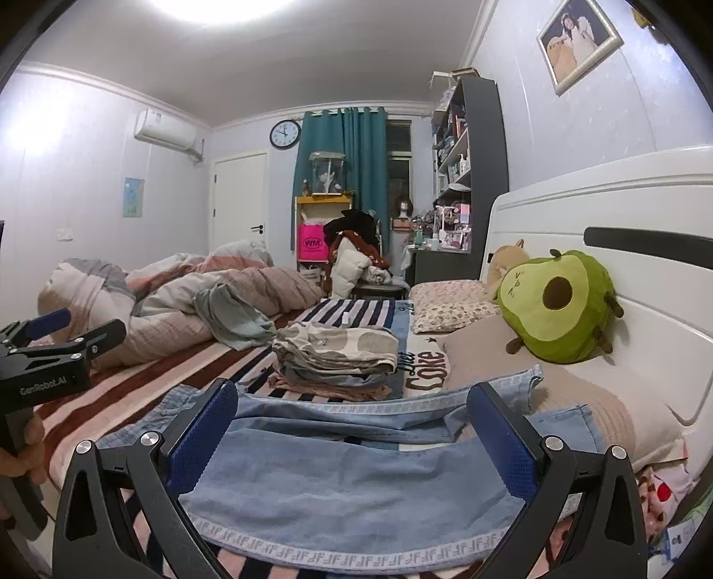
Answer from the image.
Q1. Need to know the nearer one: the spot at (575, 326) or the spot at (160, 206).
A1. The spot at (575, 326)

Q2. Need to know the nearer one: the spot at (291, 150) or the spot at (368, 507).
A2. The spot at (368, 507)

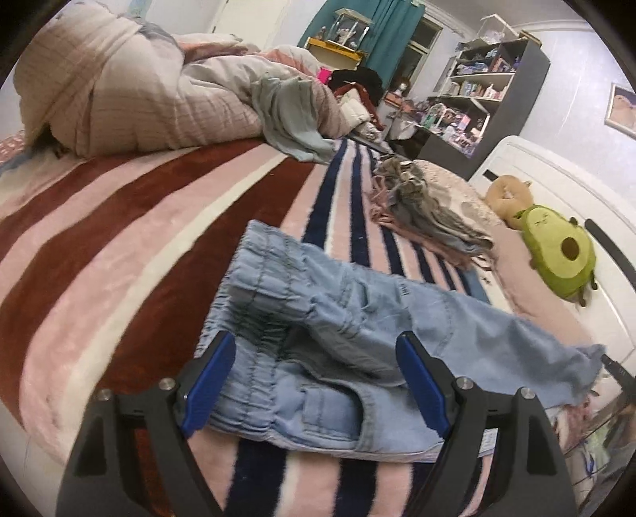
Q3. Need to know the nearer one: the spot at (478, 132) or the spot at (461, 206).
A3. The spot at (461, 206)

Q4. Need to know the nearer one: the spot at (413, 233) or the spot at (215, 393).
A4. The spot at (215, 393)

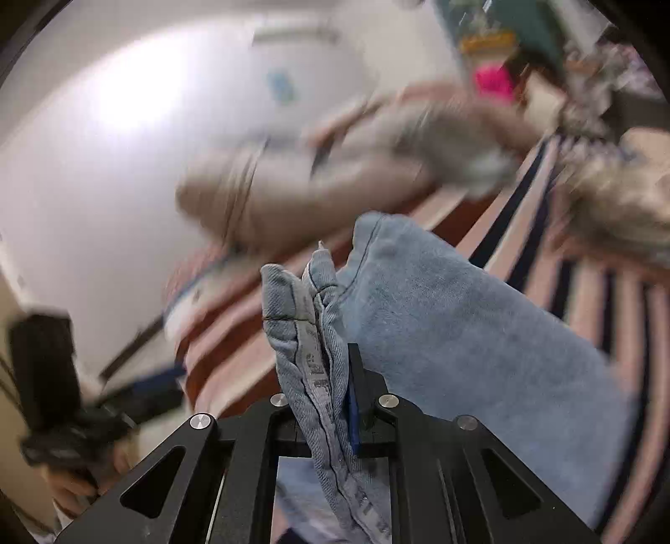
Q5. Need to know the nearer one: the spot at (283, 231) or the spot at (243, 117).
A5. The spot at (283, 231)

Q6. Need to know the nearer one: the spot at (205, 135) or the spot at (452, 206).
A6. The spot at (452, 206)

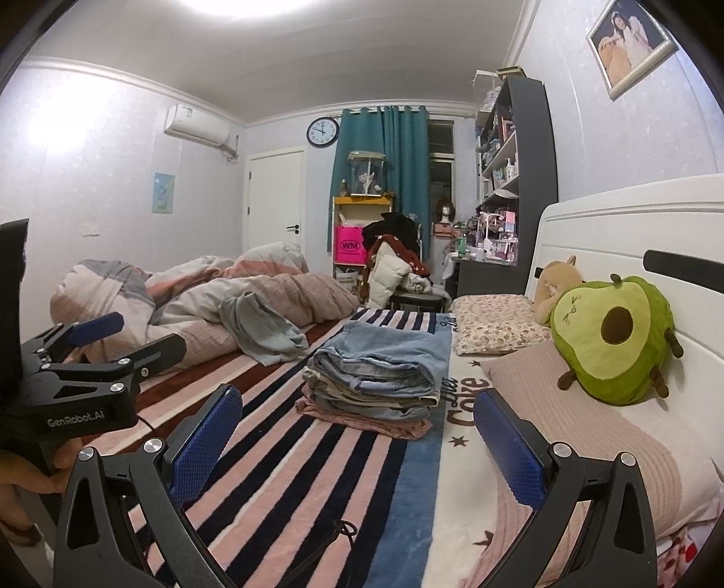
Q7. Need to know the nearer one: the spot at (538, 294) or the spot at (380, 260).
A7. The spot at (538, 294)

Q8. Need to know the nearer one: the spot at (192, 420) or the spot at (395, 230).
A8. The spot at (192, 420)

